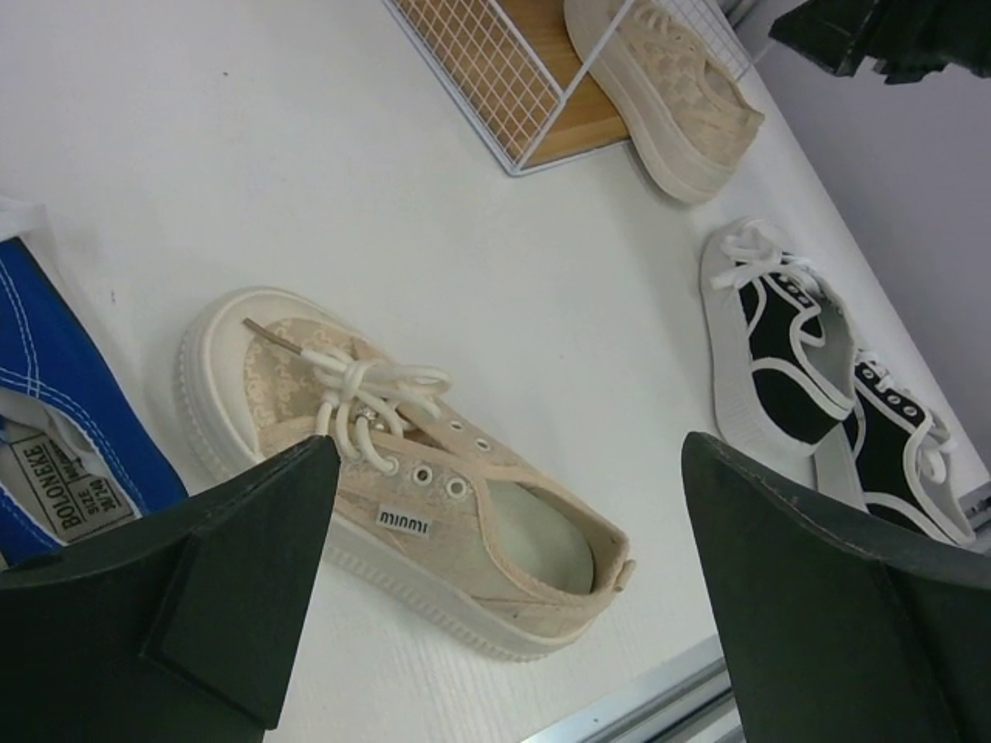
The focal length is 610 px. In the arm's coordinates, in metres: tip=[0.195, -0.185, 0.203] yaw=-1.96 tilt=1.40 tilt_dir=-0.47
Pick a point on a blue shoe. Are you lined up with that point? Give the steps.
Blue shoe: pixel (84, 471)
Spot straight below the gripper: (335, 579)
Gap right in the image: about -0.115 m
Gap up in the image: about 0.031 m
Image right, in the arm's axes = (cos(yaw), sin(yaw)) = (cos(-1.96), sin(-1.96)) = (-0.379, -0.925)
Image up, in the arm's axes = (-sin(yaw), cos(yaw)) = (0.925, -0.379)
Move = gap right * image right + gap up * image up = -0.115 * (-0.379, -0.925) + 0.031 * (0.925, -0.379) = (0.072, 0.095) m
New position = tip + move = (0.195, -0.185) + (0.072, 0.095) = (0.267, -0.090) m
Distance to move = sqrt(0.072^2 + 0.095^2) = 0.119 m
Lined up (within 0.02 m)? 0.119 >= 0.02, so no
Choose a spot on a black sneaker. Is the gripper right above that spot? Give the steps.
Black sneaker: pixel (779, 332)
Spot straight below the gripper: (335, 579)
Gap right in the image: about 0.285 m
Gap up in the image: about 0.190 m
Image right, in the arm's axes = (cos(yaw), sin(yaw)) = (cos(-1.96), sin(-1.96)) = (-0.379, -0.925)
Image up, in the arm's axes = (-sin(yaw), cos(yaw)) = (0.925, -0.379)
Move = gap right * image right + gap up * image up = 0.285 * (-0.379, -0.925) + 0.190 * (0.925, -0.379) = (0.068, -0.336) m
New position = tip + move = (0.195, -0.185) + (0.068, -0.336) = (0.263, -0.521) m
Distance to move = sqrt(0.068^2 + (-0.336)^2) = 0.343 m
Lined up (within 0.02 m)? 0.343 >= 0.02, so no
